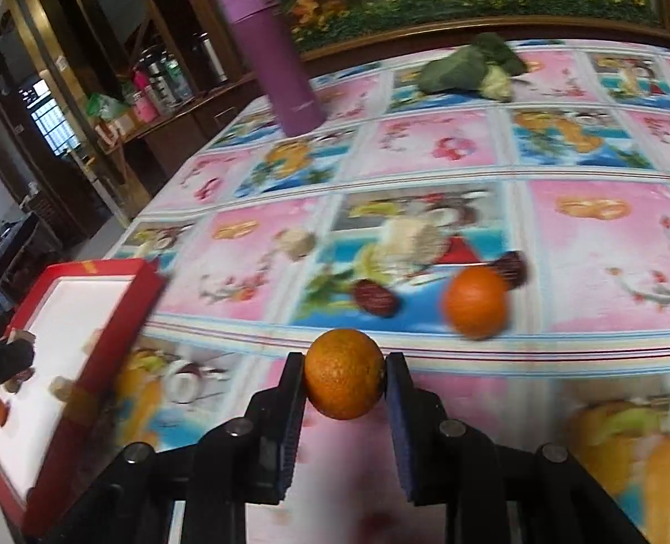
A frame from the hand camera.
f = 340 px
the point at x=294, y=391 vs the point at x=547, y=122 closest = point at x=294, y=391
estimated 3D distance, the point at x=448, y=387 to the point at x=547, y=122 (millimeters) = 275
distance between the point at x=426, y=452 and the point at x=294, y=391 (millimeters) = 41
range the point at x=57, y=162 to the point at x=578, y=316 (millimeters) = 4104
distance camera to the point at x=57, y=162 (millimeters) = 2612
the point at x=448, y=387 camera distance (millimeters) = 140
front-most of the point at x=426, y=452, the point at x=269, y=382 = point at x=426, y=452
depth to the point at x=578, y=316 (millimeters) = 136
